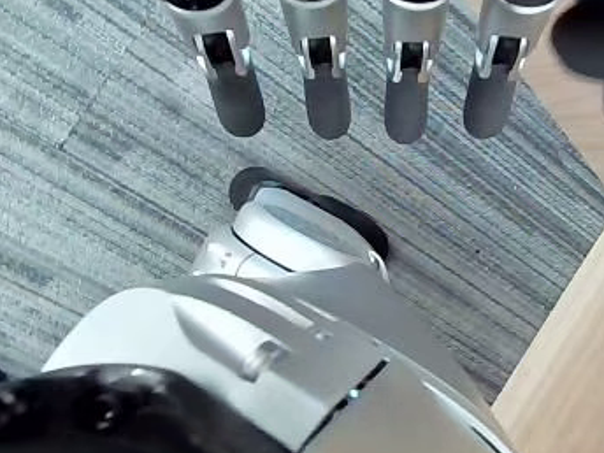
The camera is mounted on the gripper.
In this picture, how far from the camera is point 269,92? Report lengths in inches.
23.5in
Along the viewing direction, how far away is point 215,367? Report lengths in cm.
14.9cm
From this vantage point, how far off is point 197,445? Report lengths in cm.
12.2cm
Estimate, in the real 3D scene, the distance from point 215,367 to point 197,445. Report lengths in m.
0.028m
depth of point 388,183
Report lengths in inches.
24.6in
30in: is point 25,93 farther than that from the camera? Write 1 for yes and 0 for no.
0
